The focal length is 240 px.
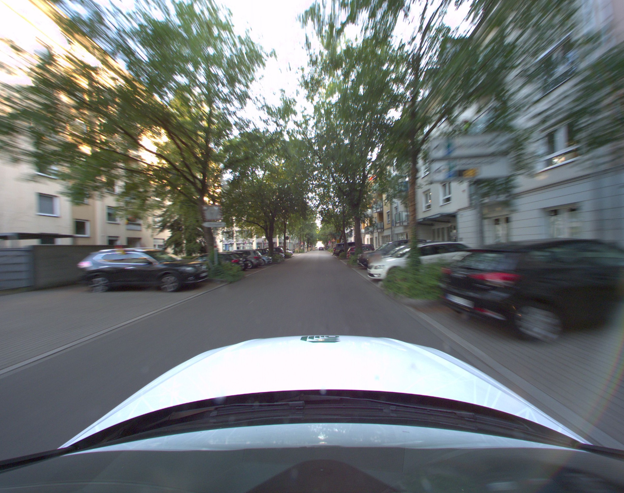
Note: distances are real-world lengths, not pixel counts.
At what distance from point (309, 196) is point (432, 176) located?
1605 cm

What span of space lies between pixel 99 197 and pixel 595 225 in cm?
1922

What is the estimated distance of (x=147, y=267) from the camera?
9229 mm

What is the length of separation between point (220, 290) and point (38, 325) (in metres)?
4.65

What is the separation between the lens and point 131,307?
273 inches

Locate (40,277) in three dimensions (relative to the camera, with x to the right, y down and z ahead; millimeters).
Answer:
(-10821, 1215, 9667)

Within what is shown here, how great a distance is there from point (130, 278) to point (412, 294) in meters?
10.1

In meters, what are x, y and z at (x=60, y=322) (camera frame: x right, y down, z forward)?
(-5.80, 1.72, 5.58)

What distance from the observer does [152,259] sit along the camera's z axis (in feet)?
30.6

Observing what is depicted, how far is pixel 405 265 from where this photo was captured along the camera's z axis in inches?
305

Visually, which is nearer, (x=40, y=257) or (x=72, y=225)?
(x=40, y=257)

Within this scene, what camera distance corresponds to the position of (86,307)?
6.84m

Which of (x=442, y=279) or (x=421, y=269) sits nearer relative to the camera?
(x=442, y=279)

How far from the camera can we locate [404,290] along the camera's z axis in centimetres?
624

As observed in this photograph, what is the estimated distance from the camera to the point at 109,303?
7.40 metres

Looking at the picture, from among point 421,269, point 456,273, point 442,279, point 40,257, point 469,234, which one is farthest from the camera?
point 469,234

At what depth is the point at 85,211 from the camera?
20405 mm

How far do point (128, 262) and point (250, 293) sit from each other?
16.8ft

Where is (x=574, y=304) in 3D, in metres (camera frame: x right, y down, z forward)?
(3.93, 0.86, 3.45)

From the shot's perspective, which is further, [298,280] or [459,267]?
[298,280]

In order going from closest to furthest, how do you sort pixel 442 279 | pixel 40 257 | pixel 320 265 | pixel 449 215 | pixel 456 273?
1. pixel 456 273
2. pixel 442 279
3. pixel 40 257
4. pixel 449 215
5. pixel 320 265

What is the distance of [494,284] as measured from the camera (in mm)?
3603

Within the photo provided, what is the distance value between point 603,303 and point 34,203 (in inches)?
1067
